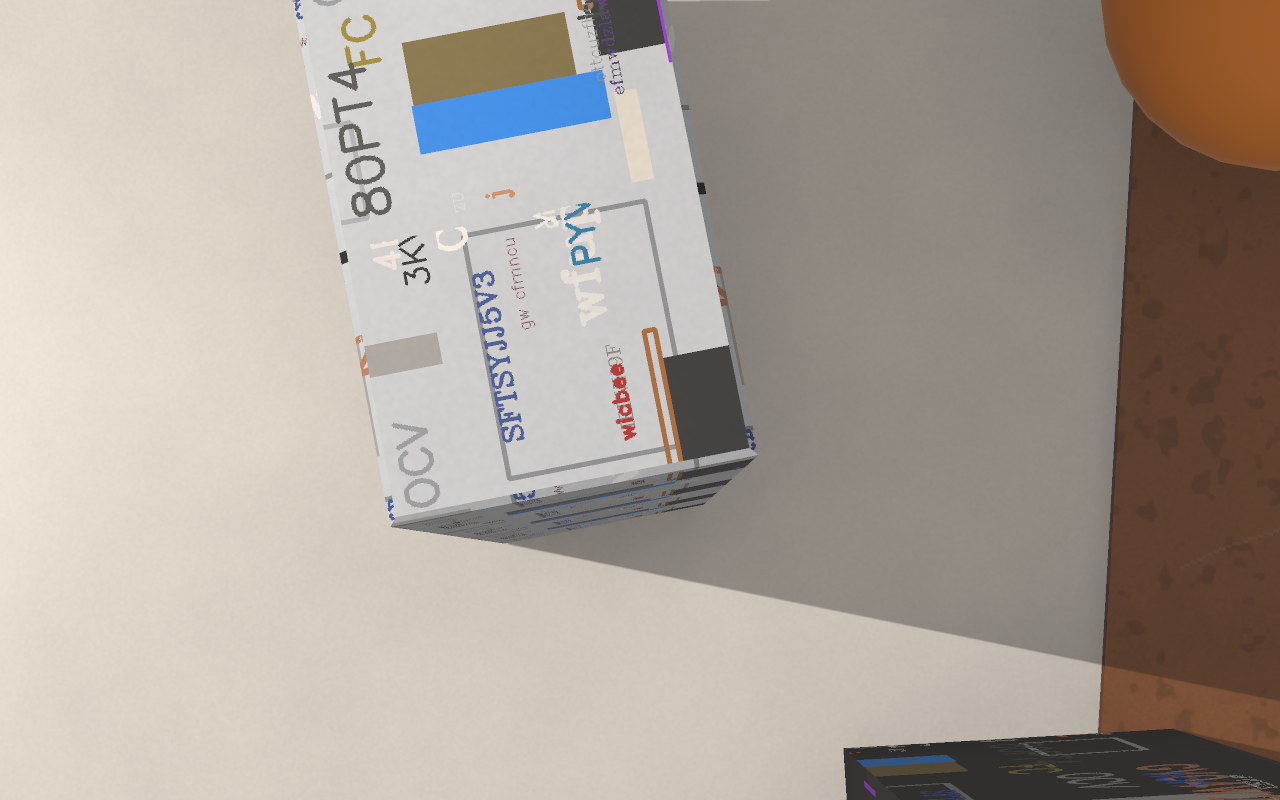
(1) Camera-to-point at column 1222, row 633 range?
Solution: About 15 in.
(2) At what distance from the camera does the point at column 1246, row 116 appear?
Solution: Roughly 13 in from the viewpoint.
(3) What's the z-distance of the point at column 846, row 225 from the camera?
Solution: Estimated at 15 in.
